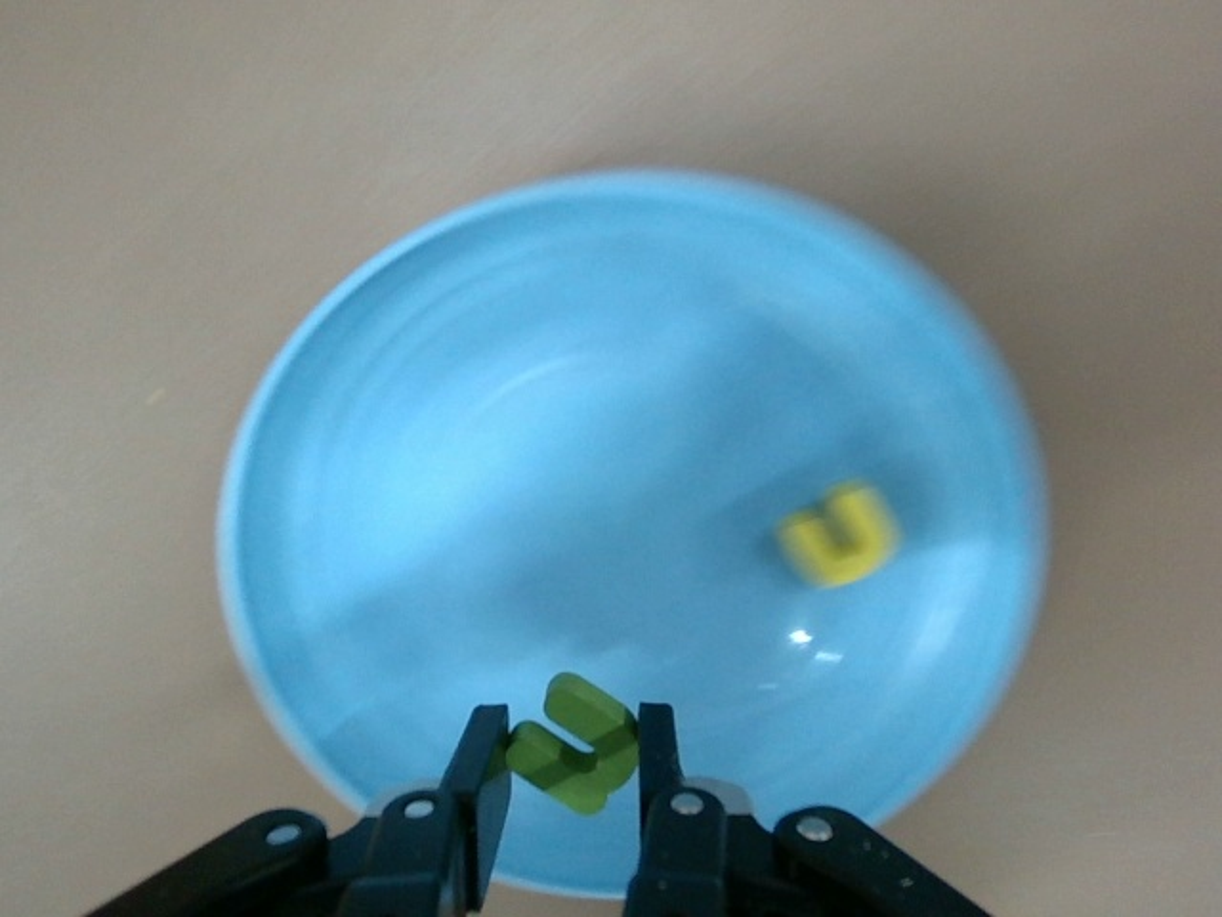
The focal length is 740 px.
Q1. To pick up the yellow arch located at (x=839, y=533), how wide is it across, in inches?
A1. 1.1 inches wide.

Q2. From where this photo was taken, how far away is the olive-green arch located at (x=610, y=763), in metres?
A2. Approximately 0.149 metres.

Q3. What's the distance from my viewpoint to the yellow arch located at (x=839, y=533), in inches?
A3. Somewhere near 7.6 inches.

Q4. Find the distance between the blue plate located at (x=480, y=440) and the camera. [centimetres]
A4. Depth: 19.1 centimetres.

